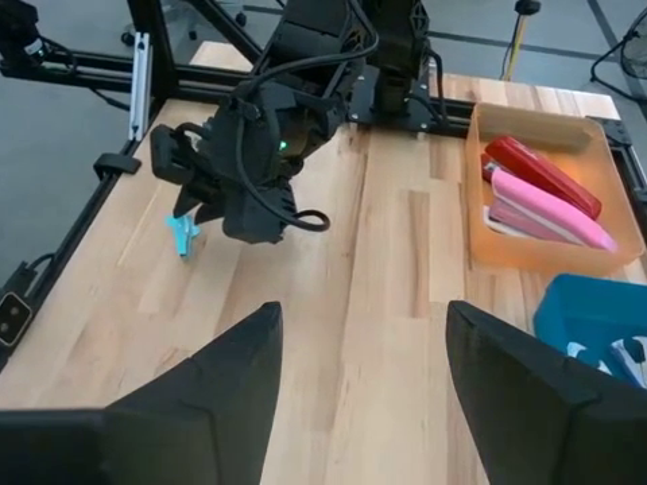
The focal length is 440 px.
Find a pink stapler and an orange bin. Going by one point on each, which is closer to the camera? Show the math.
Pink stapler: pixel (527, 209), depth ≈ 52.9 cm
Orange bin: pixel (566, 136), depth ≈ 65.5 cm
Compare the depths: 52.9 < 65.5
Closer to the camera: pink stapler
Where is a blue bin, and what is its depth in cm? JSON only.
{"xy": [596, 311], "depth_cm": 49.6}
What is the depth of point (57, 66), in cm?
72.8
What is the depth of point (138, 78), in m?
0.641
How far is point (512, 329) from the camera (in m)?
0.087
